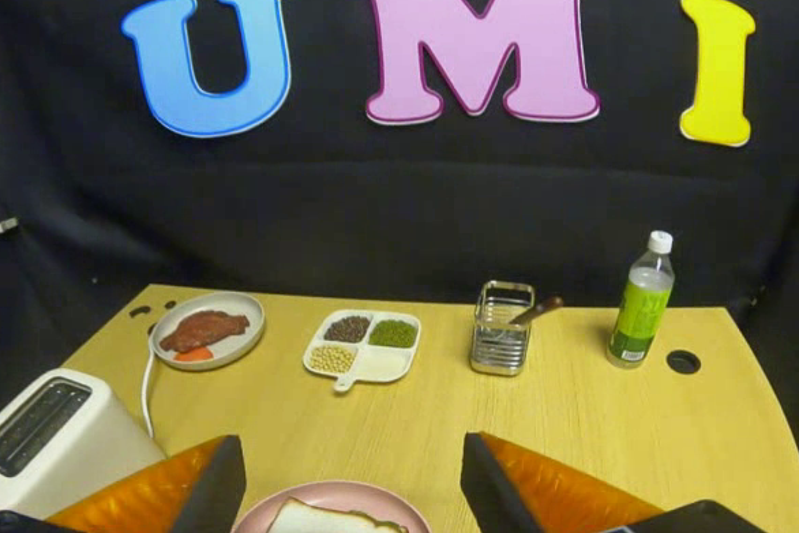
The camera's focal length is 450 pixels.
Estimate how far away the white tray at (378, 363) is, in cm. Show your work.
Actual size ≈ 16.4 cm
Edges: (303, 351), (415, 351)
Size in the image = 415 - 303 = 112 px
Depth = focal length × actual size / size in the image = 450 × 16.4 / 112 = 65.9 cm
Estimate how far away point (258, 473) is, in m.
0.46
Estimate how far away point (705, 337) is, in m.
0.54
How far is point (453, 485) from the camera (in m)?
0.42
